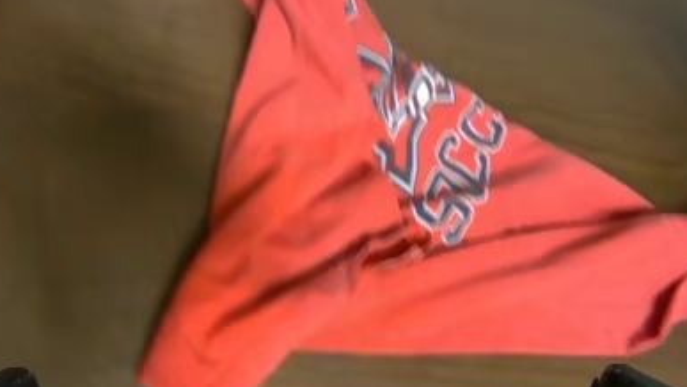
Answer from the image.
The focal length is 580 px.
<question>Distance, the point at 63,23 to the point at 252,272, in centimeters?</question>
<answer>19.6 centimeters</answer>
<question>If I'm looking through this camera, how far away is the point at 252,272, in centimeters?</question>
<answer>33.9 centimeters</answer>
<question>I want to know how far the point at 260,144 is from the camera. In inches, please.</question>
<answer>14.4 inches</answer>
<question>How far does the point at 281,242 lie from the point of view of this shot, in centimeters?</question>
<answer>35.3 centimeters</answer>
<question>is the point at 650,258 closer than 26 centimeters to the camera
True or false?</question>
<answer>False</answer>
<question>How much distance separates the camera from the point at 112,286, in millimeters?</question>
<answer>314 millimeters</answer>
